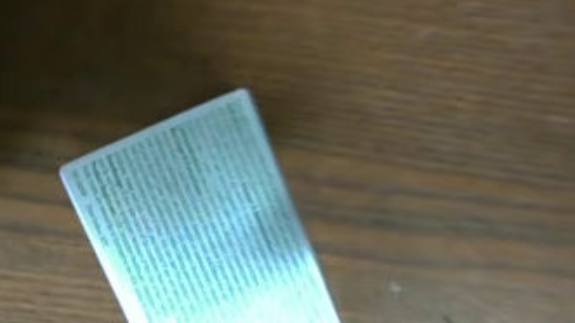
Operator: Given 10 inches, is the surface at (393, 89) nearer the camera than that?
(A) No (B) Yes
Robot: (B) Yes
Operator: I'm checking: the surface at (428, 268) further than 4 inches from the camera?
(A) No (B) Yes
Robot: (B) Yes
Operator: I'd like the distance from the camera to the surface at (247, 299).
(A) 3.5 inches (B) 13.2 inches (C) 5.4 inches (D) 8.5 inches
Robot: (C) 5.4 inches
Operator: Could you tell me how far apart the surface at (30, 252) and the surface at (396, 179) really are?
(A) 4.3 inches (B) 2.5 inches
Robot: (A) 4.3 inches
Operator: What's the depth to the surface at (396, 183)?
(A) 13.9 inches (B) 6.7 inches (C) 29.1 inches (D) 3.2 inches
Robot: (B) 6.7 inches
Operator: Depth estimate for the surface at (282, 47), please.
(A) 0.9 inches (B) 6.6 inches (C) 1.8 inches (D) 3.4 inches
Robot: (B) 6.6 inches
